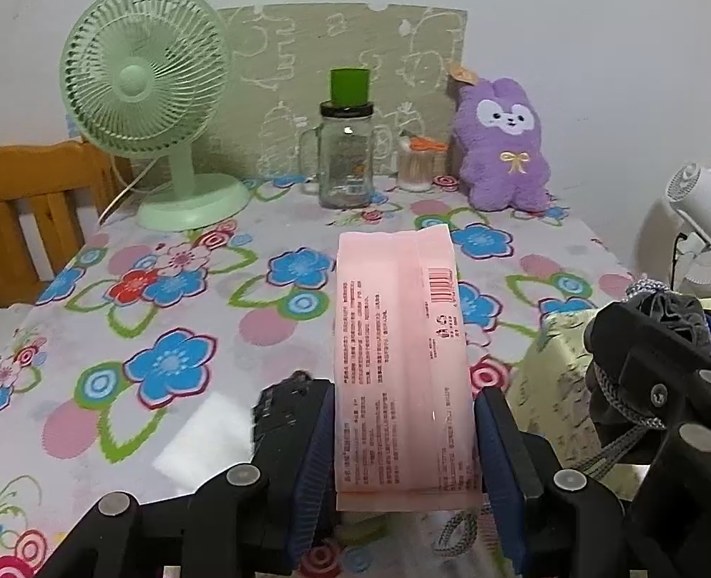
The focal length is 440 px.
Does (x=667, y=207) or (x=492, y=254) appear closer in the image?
(x=492, y=254)

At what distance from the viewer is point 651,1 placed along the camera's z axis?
528 millimetres

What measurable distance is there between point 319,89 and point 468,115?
235 millimetres

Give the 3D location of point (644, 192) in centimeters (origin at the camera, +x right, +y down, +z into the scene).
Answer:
(58.5, -19.7, 74.5)

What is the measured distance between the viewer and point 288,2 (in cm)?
55.8

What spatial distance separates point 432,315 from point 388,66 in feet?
1.991

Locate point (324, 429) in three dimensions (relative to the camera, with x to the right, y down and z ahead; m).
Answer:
(-0.008, 0.035, 0.106)

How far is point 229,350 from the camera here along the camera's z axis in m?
0.366

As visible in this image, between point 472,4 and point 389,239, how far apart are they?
617mm

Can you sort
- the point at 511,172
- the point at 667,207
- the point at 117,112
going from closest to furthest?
the point at 117,112 < the point at 511,172 < the point at 667,207

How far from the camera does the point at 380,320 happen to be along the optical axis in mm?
130

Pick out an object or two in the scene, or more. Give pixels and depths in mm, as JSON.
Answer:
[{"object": "small jar", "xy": [420, 164], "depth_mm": 630}, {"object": "green desk fan", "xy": [148, 117], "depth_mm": 436}, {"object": "floral table", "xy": [169, 325], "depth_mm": 393}, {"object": "flat pink packet", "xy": [398, 353], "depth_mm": 124}, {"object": "green lid", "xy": [350, 88], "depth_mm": 521}, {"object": "purple plush rabbit", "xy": [506, 146], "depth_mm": 572}]

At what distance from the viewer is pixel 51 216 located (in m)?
0.687

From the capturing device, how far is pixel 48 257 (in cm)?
73.5

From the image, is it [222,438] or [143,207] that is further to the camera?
[143,207]

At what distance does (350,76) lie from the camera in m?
0.514

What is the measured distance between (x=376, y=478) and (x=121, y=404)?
0.281 metres

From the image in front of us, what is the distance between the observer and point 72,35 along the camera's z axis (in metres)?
0.368
